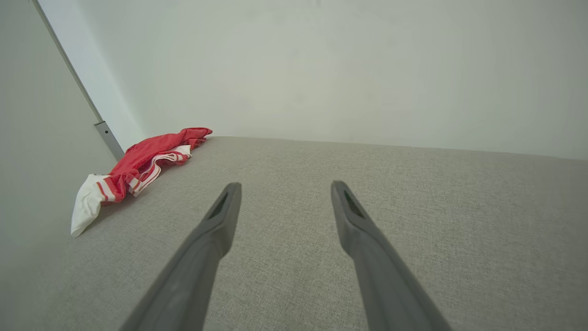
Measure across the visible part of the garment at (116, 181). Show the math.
Physical size ≈ 30.1 cm
Endpoints: (72, 212), (197, 127)
Size in the image = √((197 - 72)² + (212 - 127)²) = 151 px
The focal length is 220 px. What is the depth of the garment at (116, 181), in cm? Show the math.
Distance = focal length · physical size / size in the image = 220 · 30.1 / 151 = 43.9 cm
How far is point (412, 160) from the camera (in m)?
0.30
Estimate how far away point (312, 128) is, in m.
0.63
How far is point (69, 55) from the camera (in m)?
0.86
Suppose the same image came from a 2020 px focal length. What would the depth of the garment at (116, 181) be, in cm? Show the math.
Distance = focal length · physical size / size in the image = 2020 · 30.1 / 151 = 402.7 cm
